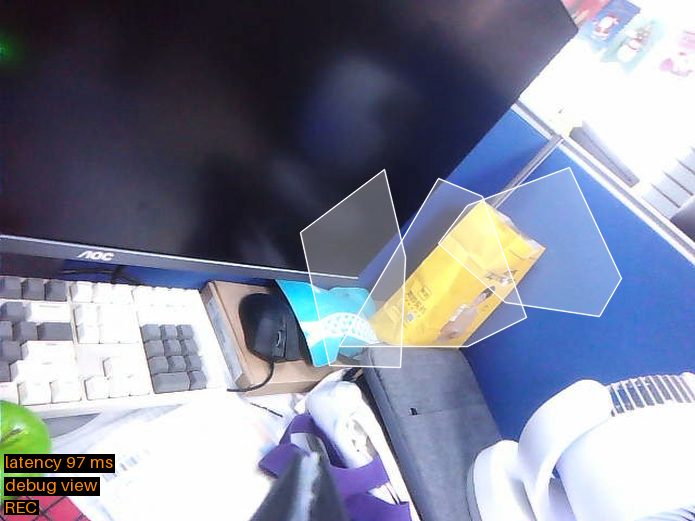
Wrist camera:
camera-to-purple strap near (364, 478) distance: 51.7 centimetres.
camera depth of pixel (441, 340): 81.0 centimetres.
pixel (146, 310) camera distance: 53.8 centimetres.
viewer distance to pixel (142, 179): 34.7 centimetres.
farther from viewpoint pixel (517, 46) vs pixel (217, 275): Pixel (217, 275).
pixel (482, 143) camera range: 75.5 centimetres.
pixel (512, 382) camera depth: 81.0 centimetres.
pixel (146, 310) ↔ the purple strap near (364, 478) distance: 29.4 centimetres.
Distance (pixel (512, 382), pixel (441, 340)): 13.4 centimetres.
